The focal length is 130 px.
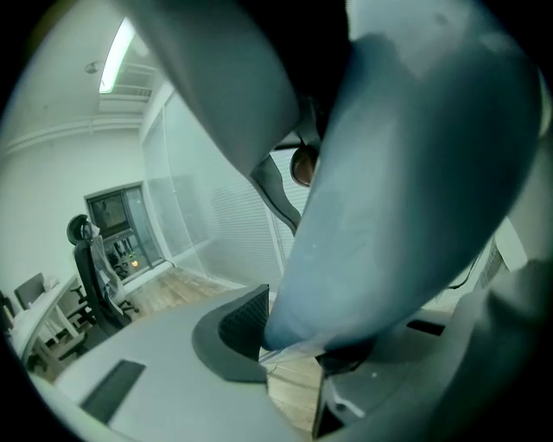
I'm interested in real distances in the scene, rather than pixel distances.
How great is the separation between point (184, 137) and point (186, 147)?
114mm

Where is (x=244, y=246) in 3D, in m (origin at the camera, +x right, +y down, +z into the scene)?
(-0.300, 0.216, 1.094)

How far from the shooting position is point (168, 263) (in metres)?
2.31

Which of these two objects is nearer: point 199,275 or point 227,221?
point 227,221

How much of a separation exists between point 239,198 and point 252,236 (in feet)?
1.05

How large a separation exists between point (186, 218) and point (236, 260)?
2.856ft

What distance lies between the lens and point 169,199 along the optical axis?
4.978 feet

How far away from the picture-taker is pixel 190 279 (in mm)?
1773

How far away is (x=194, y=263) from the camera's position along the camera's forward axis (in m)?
1.72

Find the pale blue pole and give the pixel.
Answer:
(406,173)

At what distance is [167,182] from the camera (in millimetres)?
1433

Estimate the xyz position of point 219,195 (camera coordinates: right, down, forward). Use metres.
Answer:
(-0.515, -0.221, 1.038)

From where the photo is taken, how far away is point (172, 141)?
1.15 meters

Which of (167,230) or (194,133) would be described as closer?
(194,133)

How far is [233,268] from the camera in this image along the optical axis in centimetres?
129.1

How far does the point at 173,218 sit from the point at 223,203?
49.31 inches

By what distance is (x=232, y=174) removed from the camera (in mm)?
912

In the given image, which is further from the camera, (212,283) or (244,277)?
(212,283)
